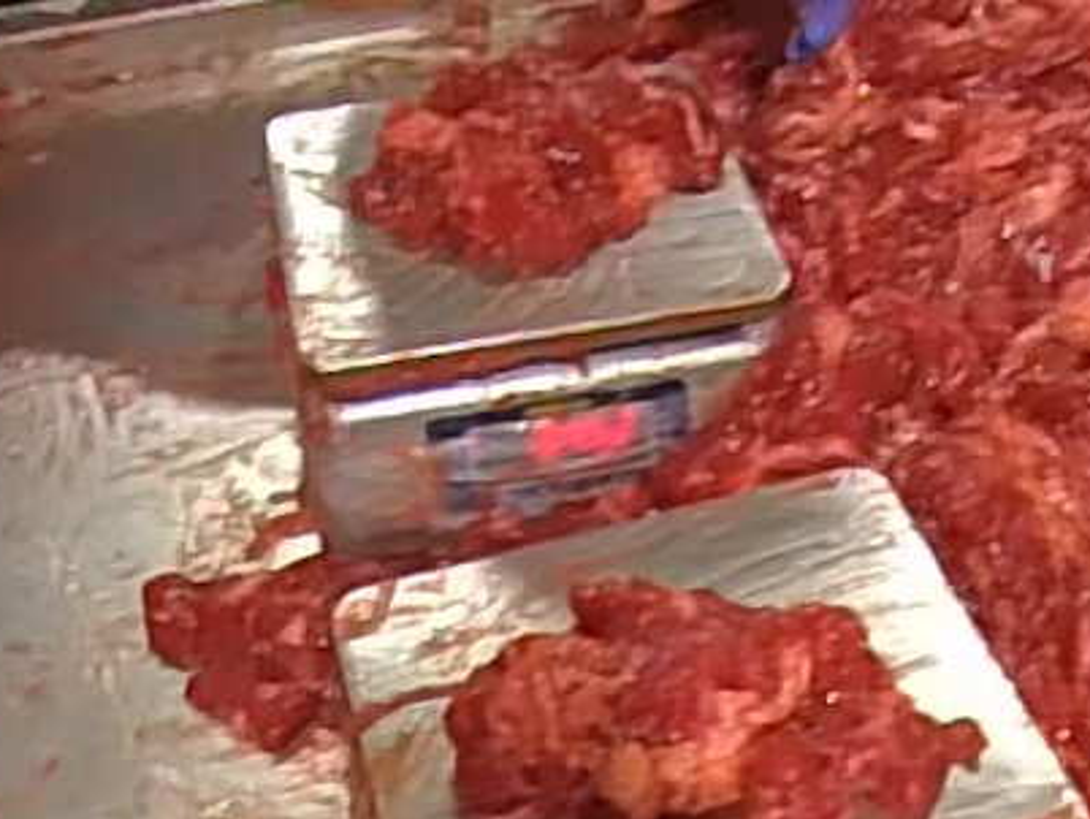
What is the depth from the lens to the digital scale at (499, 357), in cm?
78.5
